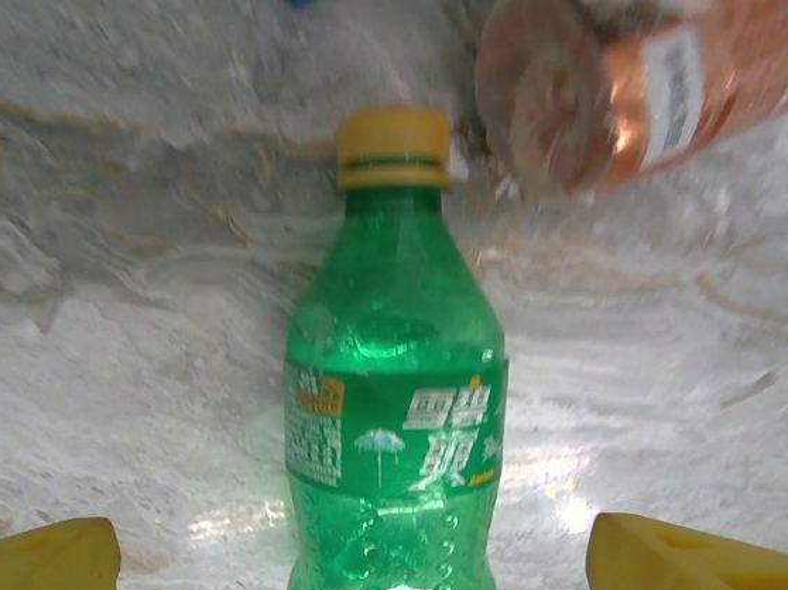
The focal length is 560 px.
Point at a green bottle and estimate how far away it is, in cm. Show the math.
Position in the image: (393, 425)
Endpoints: (285, 392), (506, 392)
Span in the image = 506 - 285 = 221 px
Real span ≈ 5.6 cm
Depth = focal length × real span / span in the image = 560 × 5.6 / 221 = 14.2 cm
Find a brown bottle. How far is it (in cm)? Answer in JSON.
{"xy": [605, 99], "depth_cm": 11.9}
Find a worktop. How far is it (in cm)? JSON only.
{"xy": [69, 312], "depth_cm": 17.3}
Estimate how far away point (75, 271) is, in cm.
17.1
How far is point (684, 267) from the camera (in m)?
0.194
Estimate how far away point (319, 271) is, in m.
0.152
